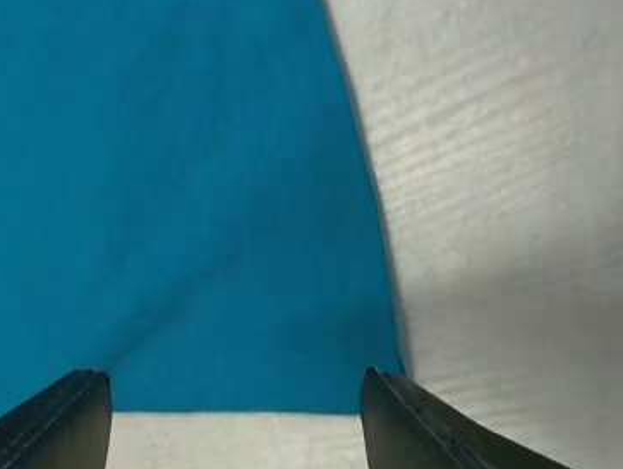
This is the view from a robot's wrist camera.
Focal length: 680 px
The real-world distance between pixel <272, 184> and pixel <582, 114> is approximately 84 mm.
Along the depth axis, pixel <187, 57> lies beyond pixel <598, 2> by 41 mm.
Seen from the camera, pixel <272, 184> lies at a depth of 203 mm.
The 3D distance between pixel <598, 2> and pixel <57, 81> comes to 164 mm.
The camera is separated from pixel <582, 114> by 171 mm.
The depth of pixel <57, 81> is 228 mm.
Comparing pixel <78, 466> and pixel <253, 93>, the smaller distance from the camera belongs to pixel <78, 466>.
